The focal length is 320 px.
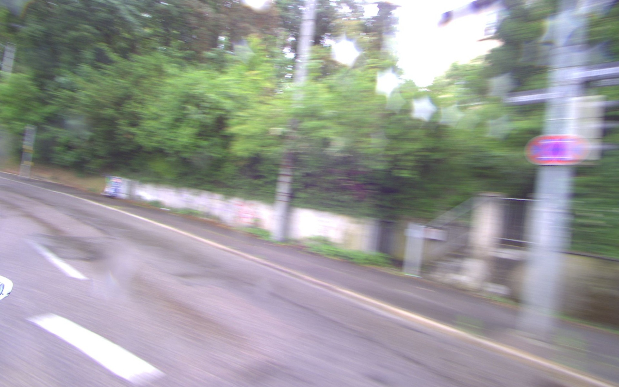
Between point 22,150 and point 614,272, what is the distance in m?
30.6

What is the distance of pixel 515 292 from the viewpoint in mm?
6057

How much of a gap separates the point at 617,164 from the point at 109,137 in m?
18.9

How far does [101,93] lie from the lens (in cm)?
1474

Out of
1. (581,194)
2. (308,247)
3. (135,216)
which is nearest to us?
(581,194)

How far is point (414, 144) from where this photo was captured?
7.01 m

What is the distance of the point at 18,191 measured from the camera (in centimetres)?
1466

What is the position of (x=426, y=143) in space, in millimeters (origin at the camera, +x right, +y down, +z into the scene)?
(2773, -1352, 7655)

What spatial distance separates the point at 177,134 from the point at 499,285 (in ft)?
38.2

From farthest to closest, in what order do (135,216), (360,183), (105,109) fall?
(105,109)
(135,216)
(360,183)

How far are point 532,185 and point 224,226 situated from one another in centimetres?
1005

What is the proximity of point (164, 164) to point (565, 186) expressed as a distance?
47.8 ft

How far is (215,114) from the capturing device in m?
11.8

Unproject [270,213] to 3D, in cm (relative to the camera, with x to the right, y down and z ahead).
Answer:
(-138, 36, 1081)

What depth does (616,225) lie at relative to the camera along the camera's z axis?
205 inches

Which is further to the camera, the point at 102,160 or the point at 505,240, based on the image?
the point at 102,160

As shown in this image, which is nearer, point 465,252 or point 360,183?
point 465,252

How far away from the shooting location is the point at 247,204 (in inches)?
459

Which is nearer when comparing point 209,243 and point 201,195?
point 209,243

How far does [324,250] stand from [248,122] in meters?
6.27

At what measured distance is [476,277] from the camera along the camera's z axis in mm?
6517

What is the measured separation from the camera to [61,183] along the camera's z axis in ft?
66.2

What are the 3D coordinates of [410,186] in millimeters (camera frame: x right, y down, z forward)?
(2780, -416, 8848)
